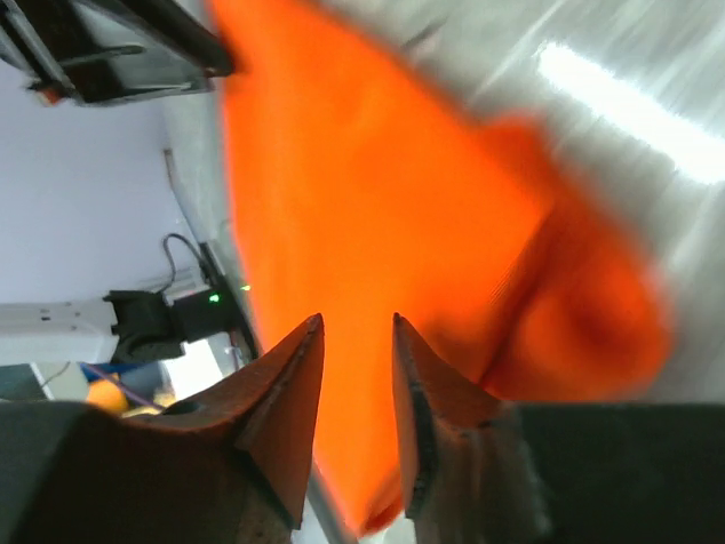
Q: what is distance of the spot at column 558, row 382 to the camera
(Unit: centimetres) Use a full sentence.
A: The distance between the lens and the spot at column 558, row 382 is 10.4cm.
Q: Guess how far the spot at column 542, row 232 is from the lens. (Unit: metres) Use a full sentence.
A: The spot at column 542, row 232 sits 0.101m from the camera.
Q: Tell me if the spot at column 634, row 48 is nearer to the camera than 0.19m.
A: Yes.
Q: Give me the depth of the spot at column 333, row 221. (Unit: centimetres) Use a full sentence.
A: The spot at column 333, row 221 sits 18.1cm from the camera.
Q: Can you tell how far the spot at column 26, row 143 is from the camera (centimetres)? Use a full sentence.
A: The z-distance from the camera to the spot at column 26, row 143 is 61.4cm.
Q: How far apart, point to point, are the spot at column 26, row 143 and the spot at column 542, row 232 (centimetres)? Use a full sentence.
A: The distance of the spot at column 26, row 143 from the spot at column 542, row 232 is about 73.3cm.
